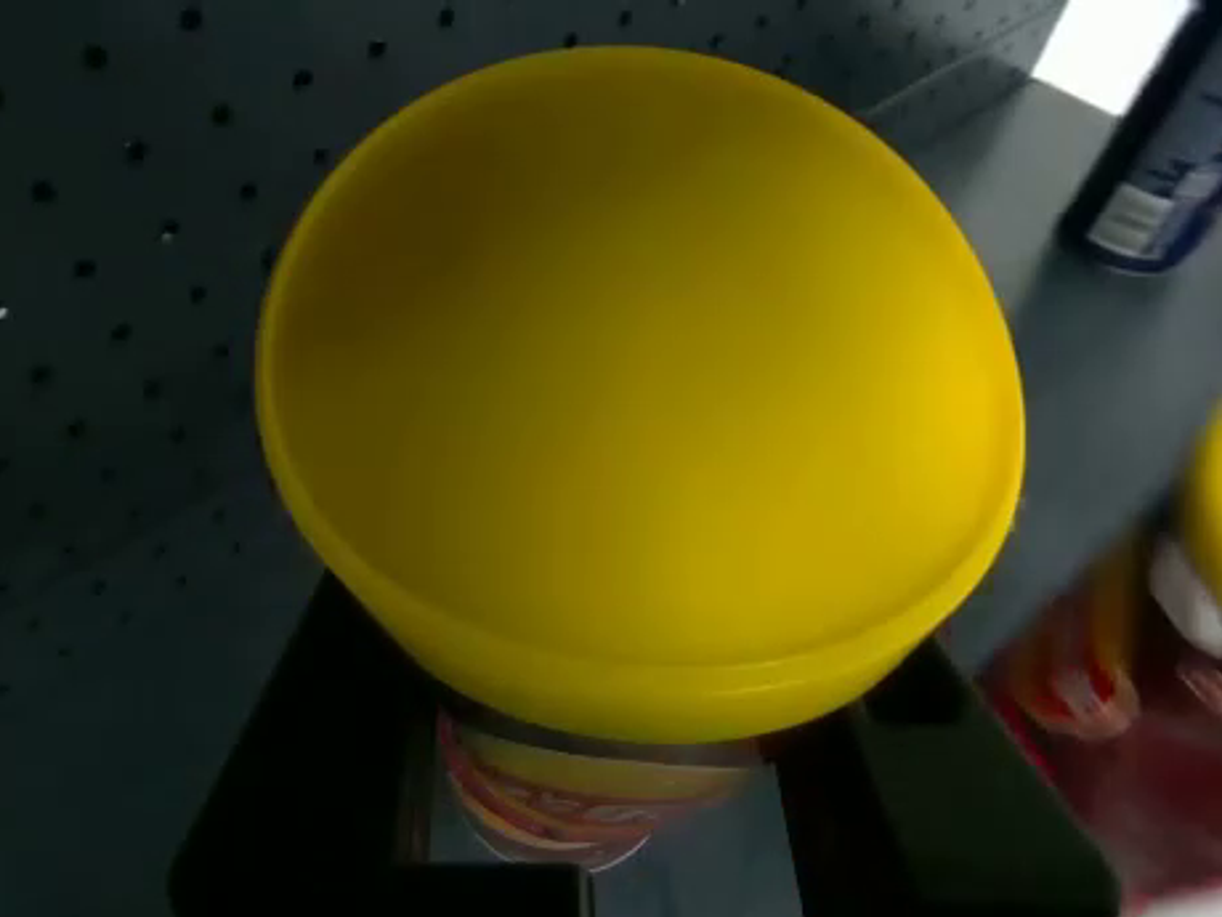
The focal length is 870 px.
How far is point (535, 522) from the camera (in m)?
0.07
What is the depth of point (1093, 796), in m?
0.18
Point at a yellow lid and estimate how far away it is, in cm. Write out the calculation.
Location: (636, 400)
Endpoints: (450, 83), (827, 712)
Span in the image = sqrt((827 - 450)**2 + (712 - 83)**2) = 733 px
True span ~ 6.6 cm
Distance from the camera = focal length * true span / span in the image = 870 * 6.6 / 733 = 7.8 cm
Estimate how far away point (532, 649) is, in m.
0.06
